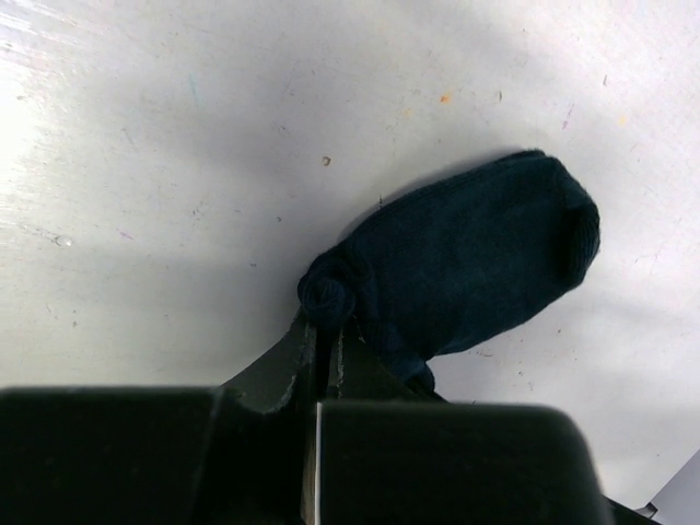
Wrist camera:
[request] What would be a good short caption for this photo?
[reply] Gripper pinching dark blue fabric on a speckled white surface
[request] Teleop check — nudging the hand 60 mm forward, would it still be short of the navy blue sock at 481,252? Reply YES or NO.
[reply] NO
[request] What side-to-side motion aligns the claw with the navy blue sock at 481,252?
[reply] right 58 mm
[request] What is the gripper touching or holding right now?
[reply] A dark blue folded cloth item, probably a sock
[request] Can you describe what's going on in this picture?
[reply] A black two-fingered gripper reaches in from the bottom edge and appears to pinch one end of a dark blue piece of fabric that looks like a sock. The fabric lies on a white surface marked with scuffs and small colored specks.
